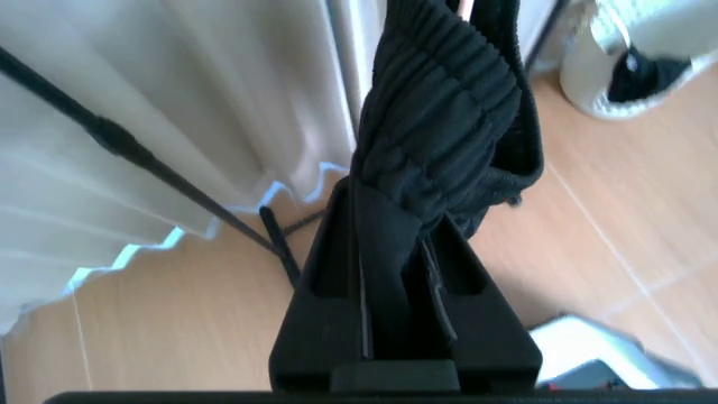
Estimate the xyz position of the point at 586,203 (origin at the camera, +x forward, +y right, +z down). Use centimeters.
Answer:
(118.5, 75.2, 0.4)

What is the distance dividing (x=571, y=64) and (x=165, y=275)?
5.077ft

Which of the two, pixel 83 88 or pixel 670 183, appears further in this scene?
pixel 670 183

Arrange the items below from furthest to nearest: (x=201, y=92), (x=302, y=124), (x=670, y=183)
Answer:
(x=670, y=183), (x=302, y=124), (x=201, y=92)

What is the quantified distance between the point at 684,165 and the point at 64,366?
2132 mm

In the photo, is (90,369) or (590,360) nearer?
(590,360)

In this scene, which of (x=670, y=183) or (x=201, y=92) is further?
(x=670, y=183)

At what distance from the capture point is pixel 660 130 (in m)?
1.24

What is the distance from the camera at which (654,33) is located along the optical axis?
1.23 meters

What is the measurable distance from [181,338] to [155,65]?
892 millimetres

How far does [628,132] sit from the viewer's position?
1.25m

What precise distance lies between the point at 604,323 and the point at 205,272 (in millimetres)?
1257

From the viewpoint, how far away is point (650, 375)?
803mm

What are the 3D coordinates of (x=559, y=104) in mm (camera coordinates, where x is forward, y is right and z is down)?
(1309, 734, -350)

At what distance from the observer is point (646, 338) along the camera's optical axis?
1029 millimetres

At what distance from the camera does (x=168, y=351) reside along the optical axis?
3.850ft

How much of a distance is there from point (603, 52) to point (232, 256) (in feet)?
4.26

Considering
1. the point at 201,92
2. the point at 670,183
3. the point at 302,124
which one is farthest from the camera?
the point at 670,183

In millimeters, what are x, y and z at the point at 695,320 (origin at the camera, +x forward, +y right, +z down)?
(1039, 971, 337)

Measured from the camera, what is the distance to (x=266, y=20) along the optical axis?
0.68 meters

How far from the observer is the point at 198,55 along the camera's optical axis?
66.4 cm

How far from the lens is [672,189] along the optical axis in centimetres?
116.9

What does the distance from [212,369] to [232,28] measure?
0.99 metres
